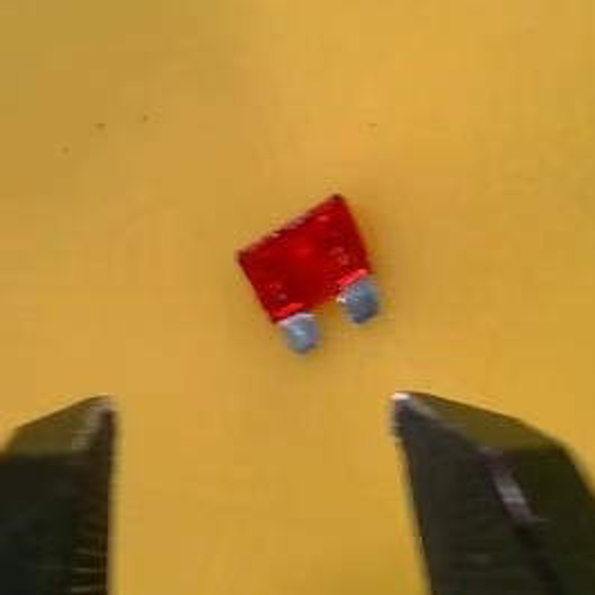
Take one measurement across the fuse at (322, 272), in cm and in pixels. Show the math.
Real size: about 1.8 cm
Endpoints: (261, 305), (366, 250)
Size in pixels = sqrt((366 - 261)^2 + (305 - 250)^2) = 119 px
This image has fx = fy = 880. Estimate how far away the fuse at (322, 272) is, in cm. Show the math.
Depth = focal length * real size / size in pixels = 880 * 1.8 / 119 = 13.3 cm
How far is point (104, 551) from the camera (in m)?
0.084
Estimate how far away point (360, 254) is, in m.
0.132
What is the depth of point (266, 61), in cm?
15.3
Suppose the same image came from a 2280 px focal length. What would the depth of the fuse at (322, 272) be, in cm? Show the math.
Depth = focal length * real size / size in pixels = 2280 * 1.8 / 119 = 34.5 cm
